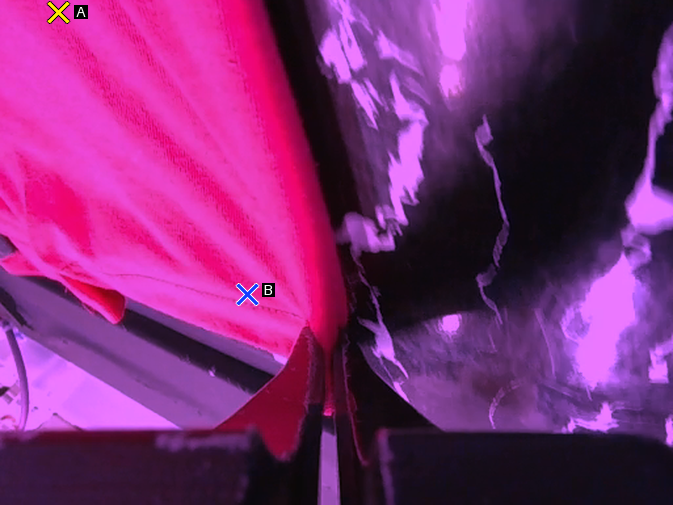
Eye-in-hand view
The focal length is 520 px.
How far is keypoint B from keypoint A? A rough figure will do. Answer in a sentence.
The distance from keypoint B to keypoint A is 8 centimetres.
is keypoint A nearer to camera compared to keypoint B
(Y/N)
Y
